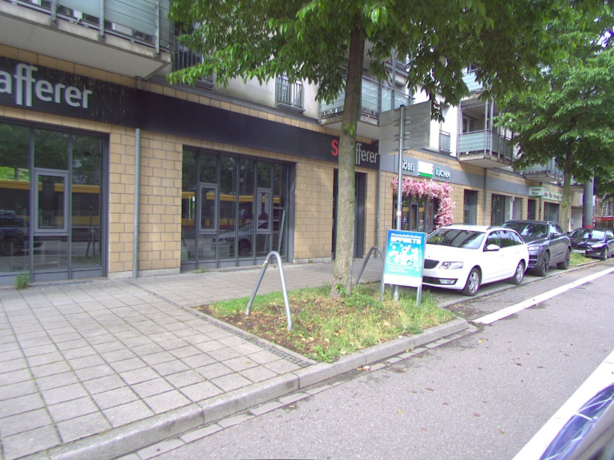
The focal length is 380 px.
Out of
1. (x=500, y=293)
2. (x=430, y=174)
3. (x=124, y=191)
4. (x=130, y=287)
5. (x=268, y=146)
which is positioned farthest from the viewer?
(x=430, y=174)

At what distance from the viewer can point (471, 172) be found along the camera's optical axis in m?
19.4

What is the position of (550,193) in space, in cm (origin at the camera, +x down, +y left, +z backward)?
(-250, -1712, -2821)

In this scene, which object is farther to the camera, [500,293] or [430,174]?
[430,174]

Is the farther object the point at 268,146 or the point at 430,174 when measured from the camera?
the point at 430,174

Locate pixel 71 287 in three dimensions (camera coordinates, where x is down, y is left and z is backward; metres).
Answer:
(1.01, 4.32, -6.71)

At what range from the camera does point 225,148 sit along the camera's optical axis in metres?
9.56

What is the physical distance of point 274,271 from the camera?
9695mm

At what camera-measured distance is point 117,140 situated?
25.4 ft

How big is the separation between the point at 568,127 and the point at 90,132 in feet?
61.3

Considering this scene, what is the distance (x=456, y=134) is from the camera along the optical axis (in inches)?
730

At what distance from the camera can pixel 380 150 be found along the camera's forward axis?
705 centimetres

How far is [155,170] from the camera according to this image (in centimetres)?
831

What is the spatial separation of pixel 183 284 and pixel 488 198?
18008 mm

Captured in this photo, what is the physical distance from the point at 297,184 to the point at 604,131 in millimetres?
11498

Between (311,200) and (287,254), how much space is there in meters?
1.78

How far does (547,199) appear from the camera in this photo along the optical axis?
27.8 m

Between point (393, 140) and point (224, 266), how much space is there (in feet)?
18.2

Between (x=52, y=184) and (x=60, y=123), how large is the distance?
904cm

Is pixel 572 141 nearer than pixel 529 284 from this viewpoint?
No

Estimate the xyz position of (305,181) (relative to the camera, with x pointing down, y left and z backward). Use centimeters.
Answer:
(-141, 6, -1157)

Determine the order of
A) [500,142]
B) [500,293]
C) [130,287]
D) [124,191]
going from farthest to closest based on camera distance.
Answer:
1. [500,142]
2. [500,293]
3. [124,191]
4. [130,287]

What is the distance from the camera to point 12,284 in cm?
651
